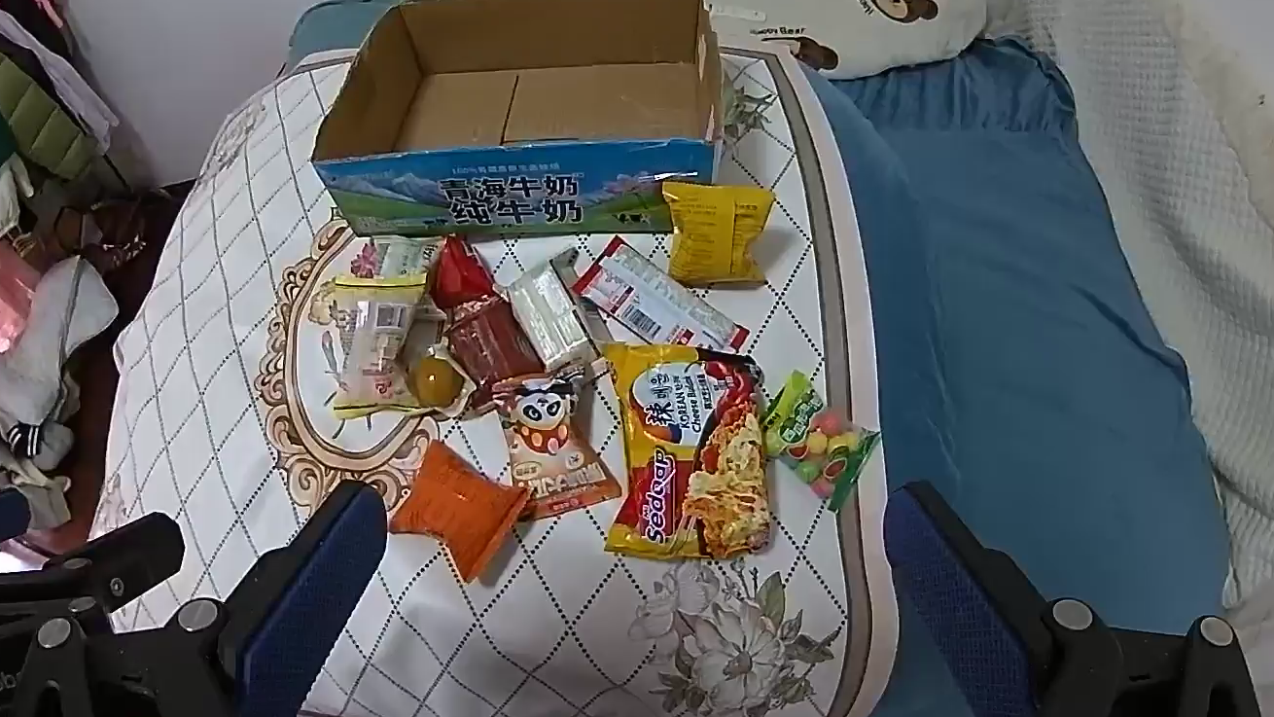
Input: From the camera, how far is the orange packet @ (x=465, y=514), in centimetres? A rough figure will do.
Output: I'd estimate 42 centimetres.
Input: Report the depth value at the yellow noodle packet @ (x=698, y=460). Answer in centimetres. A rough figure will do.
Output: The yellow noodle packet @ (x=698, y=460) sits about 43 centimetres away.
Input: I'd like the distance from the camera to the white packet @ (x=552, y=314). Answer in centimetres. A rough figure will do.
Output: Its depth is about 48 centimetres.
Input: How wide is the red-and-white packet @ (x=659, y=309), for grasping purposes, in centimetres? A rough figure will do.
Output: Probably around 6 centimetres.
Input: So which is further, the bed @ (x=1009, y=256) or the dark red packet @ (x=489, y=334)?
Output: the bed
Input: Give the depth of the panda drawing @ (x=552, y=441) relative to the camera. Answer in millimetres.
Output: The panda drawing @ (x=552, y=441) sits about 448 millimetres away.
